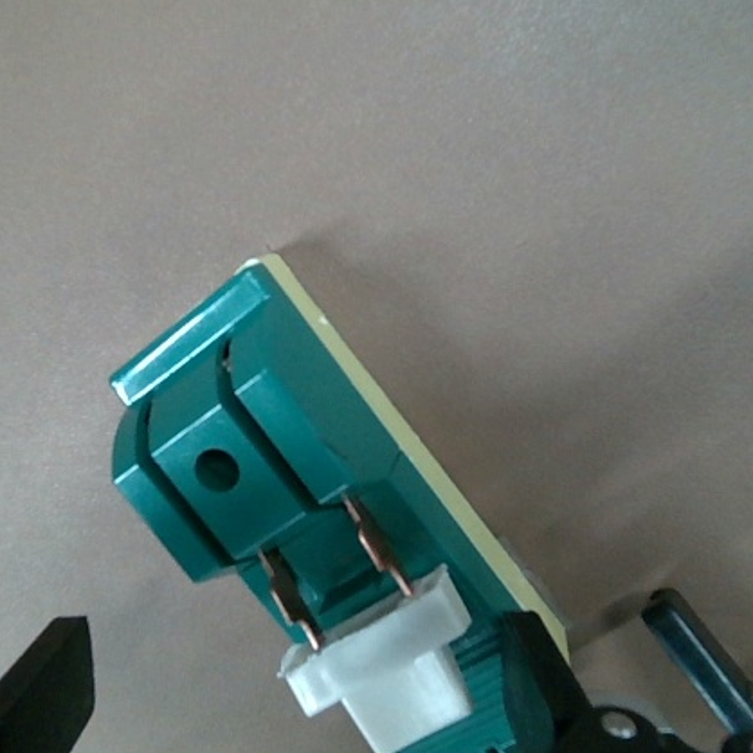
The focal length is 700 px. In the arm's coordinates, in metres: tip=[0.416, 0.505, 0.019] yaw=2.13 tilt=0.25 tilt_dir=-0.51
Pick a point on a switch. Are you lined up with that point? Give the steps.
Switch: at (251, 458)
Going straight down, the gripper lands at: (298, 625)
Gap right in the image ~ -0.001 m
Gap up in the image ~ 0.051 m
Image right, in the arm's axes = (cos(yaw), sin(yaw)) = (cos(2.13), sin(2.13)) = (-0.531, 0.848)
Image up, in the arm's axes = (-sin(yaw), cos(yaw)) = (-0.848, -0.531)
Move = gap right * image right + gap up * image up = -0.001 * (-0.531, 0.848) + 0.051 * (-0.848, -0.531) = (-0.043, -0.028) m
Target = tip + move = (0.416, 0.505) + (-0.043, -0.028) = (0.373, 0.477) m
Length of the move = sqrt((-0.043)**2 + (-0.028)**2) = 0.051 m
Lined up (within 0.02 m)? 0.051 >= 0.02, so no
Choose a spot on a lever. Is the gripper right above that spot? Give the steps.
Lever: at (386, 685)
Going straight down, the gripper lands at: (298, 625)
Gap right in the image ~ 0.025 m
Gap up in the image ~ 0.006 m (as if seen from straight overhead; perspective puts the point's pixel below the landing spot)
Image right, in the arm's axes = (cos(yaw), sin(yaw)) = (cos(2.13), sin(2.13)) = (-0.531, 0.848)
Image up, in the arm's axes = (-sin(yaw), cos(yaw)) = (-0.848, -0.531)
Move = gap right * image right + gap up * image up = 0.025 * (-0.531, 0.848) + 0.006 * (-0.848, -0.531) = (-0.018, 0.018) m
Target = tip + move = (0.416, 0.505) + (-0.018, 0.018) = (0.398, 0.523) m
Length of the move = sqrt((-0.018)**2 + 0.018**2) = 0.025 m
Lined up (within 0.02 m)? 0.025 >= 0.02, so no
